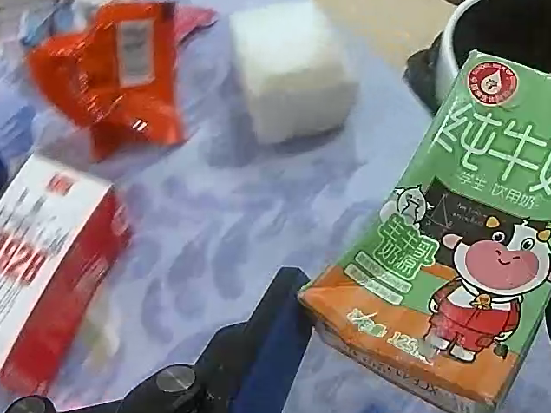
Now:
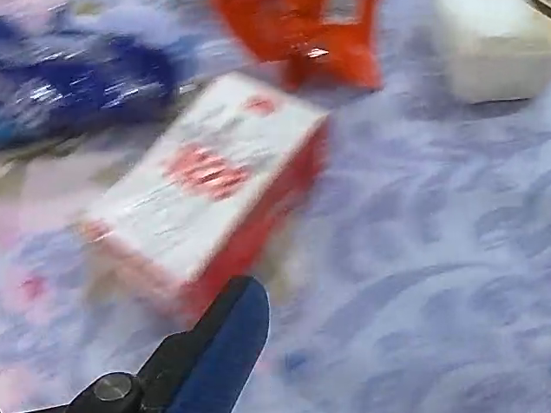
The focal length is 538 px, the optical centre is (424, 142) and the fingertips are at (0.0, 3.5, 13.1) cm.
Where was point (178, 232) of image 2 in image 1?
out of view
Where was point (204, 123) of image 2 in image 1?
[15, 209]
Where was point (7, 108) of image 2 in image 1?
out of view
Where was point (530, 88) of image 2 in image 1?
[333, 118]
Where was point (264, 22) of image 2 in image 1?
[75, 91]
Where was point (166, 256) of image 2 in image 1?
out of view
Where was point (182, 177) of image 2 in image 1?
out of view
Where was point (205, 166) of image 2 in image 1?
[14, 252]
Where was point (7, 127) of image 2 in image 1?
out of view
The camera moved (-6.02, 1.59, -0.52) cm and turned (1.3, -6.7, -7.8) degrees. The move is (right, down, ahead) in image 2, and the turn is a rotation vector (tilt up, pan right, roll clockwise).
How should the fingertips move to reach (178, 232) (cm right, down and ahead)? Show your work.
Match in image 1: out of view, so can't triangulate
Depth by eye ≈ 15.0 cm
Right of the camera ≈ -7.5 cm
Down from the camera ≈ 2.7 cm
From the fingertips = (right, down, depth) - fingertips = (-7.5, 2.7, 15.0) - (0.0, 3.5, 13.1) = (-7.5, -0.8, 1.9) cm
Is that point where the fingertips would close? no
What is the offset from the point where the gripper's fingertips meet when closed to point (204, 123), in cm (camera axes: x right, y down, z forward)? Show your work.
Match in image 1: (15, 209)
Lens distortion: too large to triangulate
Depth by eye ≈ 18.1 cm
Right of the camera ≈ -7.9 cm
Down from the camera ≈ -0.7 cm
From the fingertips = (right, down, depth) - fingertips = (-7.9, -0.7, 18.1) - (0.0, 3.5, 13.1) = (-7.9, -4.2, 5.0) cm
Is that point where the fingertips would close? no
